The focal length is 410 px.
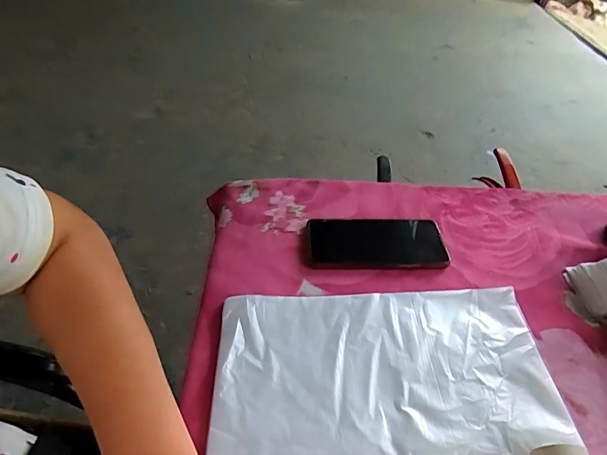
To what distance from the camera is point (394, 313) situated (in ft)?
1.383

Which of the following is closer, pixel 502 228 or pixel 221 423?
pixel 221 423

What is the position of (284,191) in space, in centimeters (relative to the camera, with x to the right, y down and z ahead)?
(-2.6, -4.8, 56.1)

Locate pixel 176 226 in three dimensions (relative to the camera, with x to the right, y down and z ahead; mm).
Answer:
(-423, -5, 1375)

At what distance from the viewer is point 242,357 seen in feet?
1.260

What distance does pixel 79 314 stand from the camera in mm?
283

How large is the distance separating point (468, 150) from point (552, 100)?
0.476m

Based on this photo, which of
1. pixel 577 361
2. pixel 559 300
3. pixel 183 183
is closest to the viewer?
pixel 577 361

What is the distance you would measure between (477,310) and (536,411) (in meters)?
0.104

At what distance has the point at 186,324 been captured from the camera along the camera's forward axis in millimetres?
1041

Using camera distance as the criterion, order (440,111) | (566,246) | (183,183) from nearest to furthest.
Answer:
1. (566,246)
2. (183,183)
3. (440,111)

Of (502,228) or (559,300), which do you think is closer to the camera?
(559,300)

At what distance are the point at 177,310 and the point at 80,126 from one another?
2.572 ft

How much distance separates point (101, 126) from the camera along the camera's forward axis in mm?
1364

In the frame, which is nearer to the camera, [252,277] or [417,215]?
[252,277]

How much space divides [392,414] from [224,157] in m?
1.312

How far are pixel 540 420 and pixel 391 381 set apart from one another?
0.416ft

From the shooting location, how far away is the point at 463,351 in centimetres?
39.5

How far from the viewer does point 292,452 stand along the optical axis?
330 millimetres

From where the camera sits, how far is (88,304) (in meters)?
0.286

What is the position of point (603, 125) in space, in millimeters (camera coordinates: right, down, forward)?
(1223, -416, 1686)

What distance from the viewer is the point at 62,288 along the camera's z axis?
0.282 meters

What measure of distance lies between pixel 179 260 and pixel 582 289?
102.6cm
